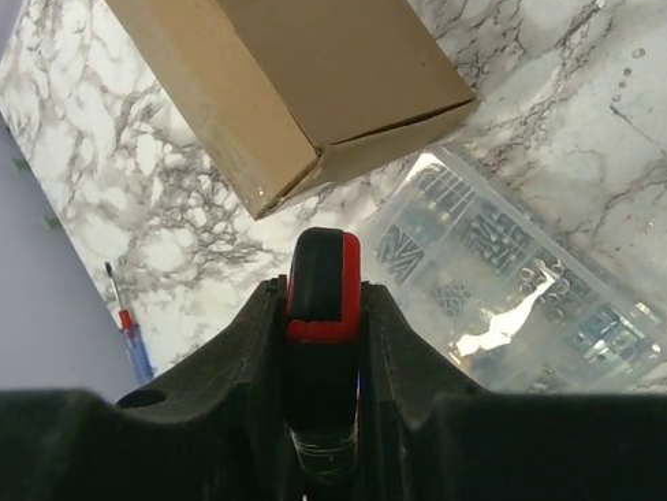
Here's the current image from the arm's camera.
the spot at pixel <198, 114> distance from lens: 273 mm.
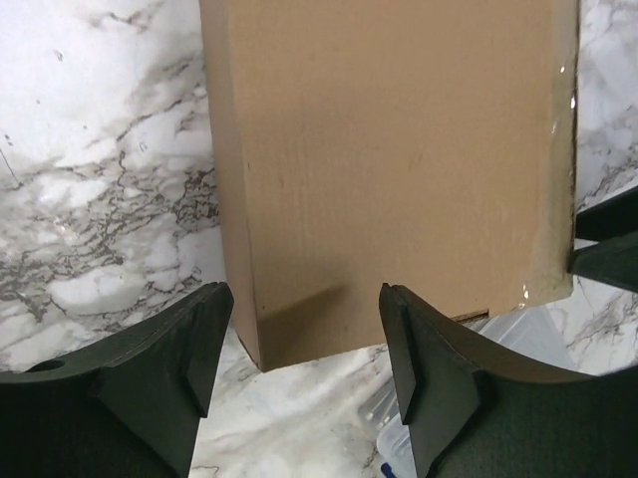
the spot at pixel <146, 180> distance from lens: 190 mm.
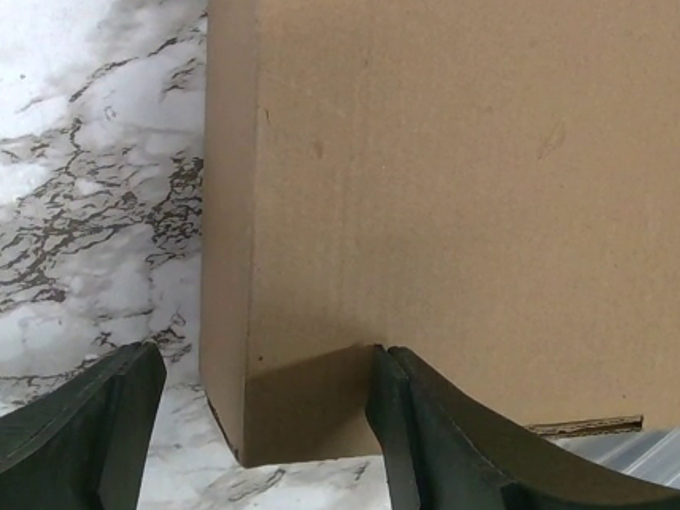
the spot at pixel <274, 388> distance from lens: 141 mm.
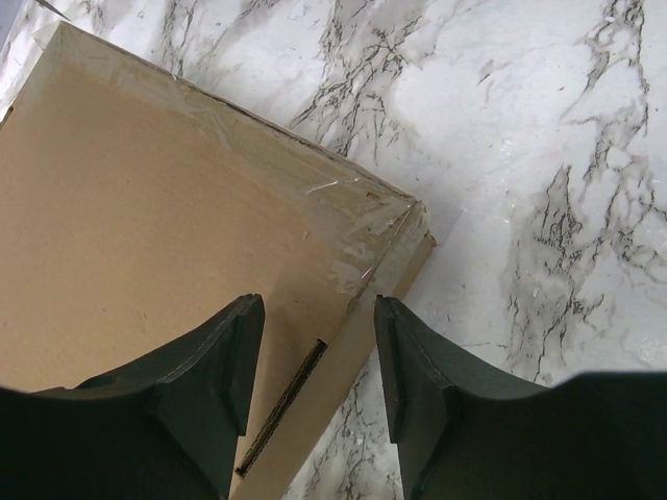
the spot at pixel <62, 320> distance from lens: 200 mm.
